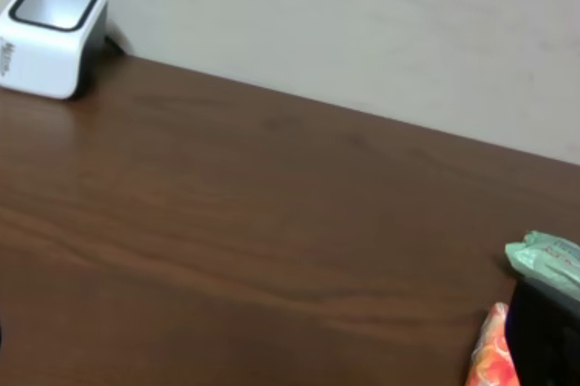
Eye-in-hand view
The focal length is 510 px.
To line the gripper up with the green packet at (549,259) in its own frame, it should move 9.2 inches right and 6.6 inches down.
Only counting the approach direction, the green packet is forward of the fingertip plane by 9.5 inches.
